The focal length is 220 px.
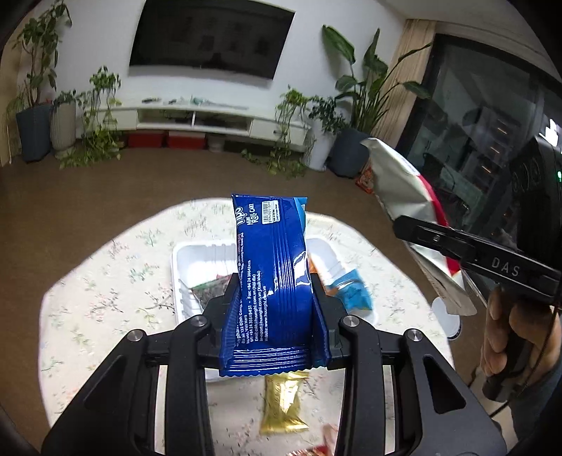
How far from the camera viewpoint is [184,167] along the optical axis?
176.4 cm

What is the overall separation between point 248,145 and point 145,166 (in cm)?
107.2

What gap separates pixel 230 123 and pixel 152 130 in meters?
0.794

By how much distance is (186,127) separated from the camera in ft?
5.936

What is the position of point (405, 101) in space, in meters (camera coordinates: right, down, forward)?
(1.609, -1.530, 1.982)

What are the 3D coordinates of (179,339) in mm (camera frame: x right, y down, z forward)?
(-32, 39, 63)

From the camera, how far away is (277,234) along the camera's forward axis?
0.381 ft

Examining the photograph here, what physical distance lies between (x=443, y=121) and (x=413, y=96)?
2.300ft

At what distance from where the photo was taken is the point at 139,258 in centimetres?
35.5

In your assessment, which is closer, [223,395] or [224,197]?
[223,395]

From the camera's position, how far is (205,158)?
199.2 centimetres

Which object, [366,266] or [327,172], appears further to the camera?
[327,172]

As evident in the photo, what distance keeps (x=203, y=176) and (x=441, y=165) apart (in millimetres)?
2937

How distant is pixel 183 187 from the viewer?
1.544 meters

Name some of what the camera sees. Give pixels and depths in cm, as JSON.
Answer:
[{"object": "white tray", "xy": [183, 260], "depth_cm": 36.5}, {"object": "round table", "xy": [105, 281], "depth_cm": 29.1}, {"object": "foil packet", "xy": [285, 403], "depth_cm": 22.9}, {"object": "blue cake pack", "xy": [270, 267], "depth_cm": 10.7}]

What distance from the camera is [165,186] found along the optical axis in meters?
1.495

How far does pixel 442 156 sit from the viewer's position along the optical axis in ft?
7.772

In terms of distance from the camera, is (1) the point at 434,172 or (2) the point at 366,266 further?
(1) the point at 434,172
